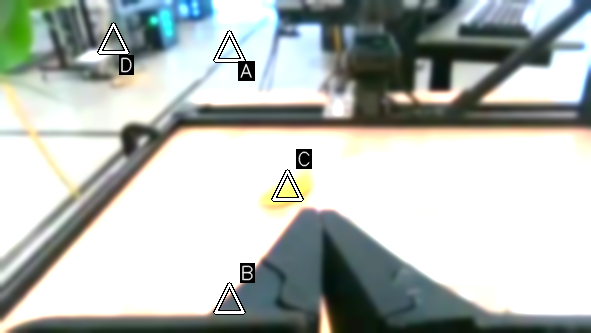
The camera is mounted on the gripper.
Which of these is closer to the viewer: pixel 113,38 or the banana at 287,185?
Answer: banana at 287,185
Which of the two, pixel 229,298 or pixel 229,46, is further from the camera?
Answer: pixel 229,46
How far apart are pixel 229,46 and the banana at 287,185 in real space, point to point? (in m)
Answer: 3.929
